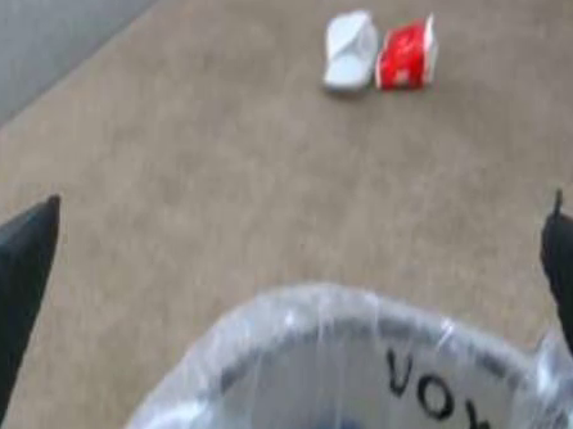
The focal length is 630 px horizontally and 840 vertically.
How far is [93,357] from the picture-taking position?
2.238ft

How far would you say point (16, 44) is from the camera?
1.206 meters

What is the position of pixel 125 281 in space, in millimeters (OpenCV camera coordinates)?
(-201, 63, 768)

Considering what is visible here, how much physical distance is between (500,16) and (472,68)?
24.1cm

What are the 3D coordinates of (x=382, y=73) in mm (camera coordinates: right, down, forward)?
(166, -186, 1125)

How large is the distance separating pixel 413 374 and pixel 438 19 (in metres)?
1.102

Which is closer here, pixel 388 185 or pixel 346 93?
pixel 388 185

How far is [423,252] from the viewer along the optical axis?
2.748 feet

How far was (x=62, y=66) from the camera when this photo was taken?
114.8cm

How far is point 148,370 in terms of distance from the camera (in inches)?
26.58

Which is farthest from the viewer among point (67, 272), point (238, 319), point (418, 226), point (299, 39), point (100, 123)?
point (299, 39)

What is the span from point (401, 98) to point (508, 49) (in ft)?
0.991

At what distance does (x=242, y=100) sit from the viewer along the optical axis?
1083mm

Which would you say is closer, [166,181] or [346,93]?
[166,181]

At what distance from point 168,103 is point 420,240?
0.473m

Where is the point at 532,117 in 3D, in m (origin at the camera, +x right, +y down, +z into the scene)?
(0.417, -0.124, 1.094)

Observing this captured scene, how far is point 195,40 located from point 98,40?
0.194 m

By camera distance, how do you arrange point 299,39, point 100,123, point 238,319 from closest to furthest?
point 238,319, point 100,123, point 299,39

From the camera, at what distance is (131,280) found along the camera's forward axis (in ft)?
2.522

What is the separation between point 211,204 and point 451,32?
2.217 ft

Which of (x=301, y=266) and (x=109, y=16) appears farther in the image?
(x=109, y=16)

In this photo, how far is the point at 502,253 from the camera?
842 mm

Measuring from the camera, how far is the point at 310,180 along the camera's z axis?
936mm
